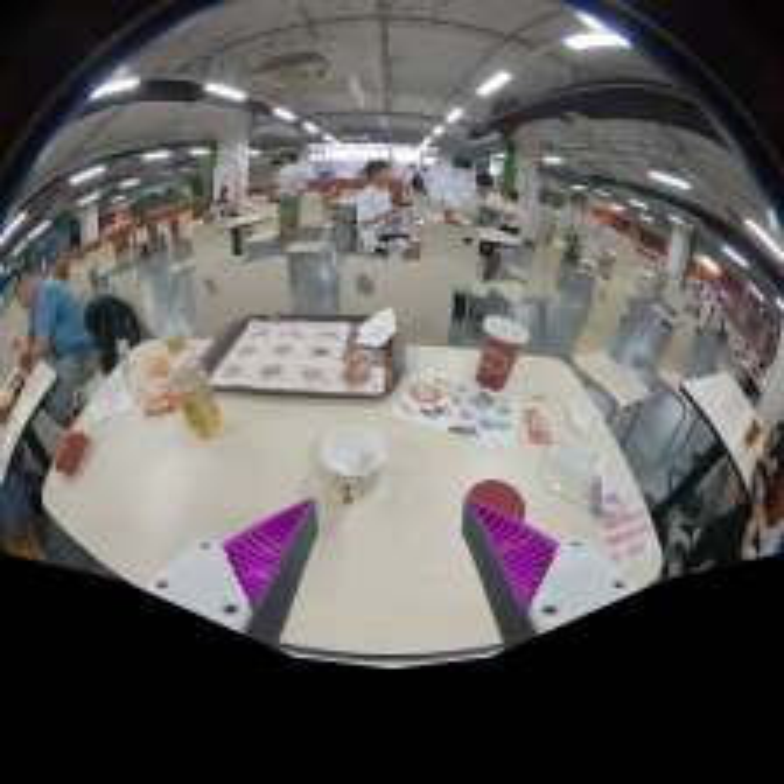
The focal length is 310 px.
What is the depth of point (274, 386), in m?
0.531
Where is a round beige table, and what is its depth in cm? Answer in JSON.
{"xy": [386, 526], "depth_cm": 35.4}
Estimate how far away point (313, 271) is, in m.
3.210
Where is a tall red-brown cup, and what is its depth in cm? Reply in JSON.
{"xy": [498, 355], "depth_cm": 52.3}
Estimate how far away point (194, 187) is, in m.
4.583
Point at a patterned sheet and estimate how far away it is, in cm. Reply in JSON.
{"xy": [456, 404], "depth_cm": 54.3}
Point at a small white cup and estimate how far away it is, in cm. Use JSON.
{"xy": [351, 460], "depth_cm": 41.8}
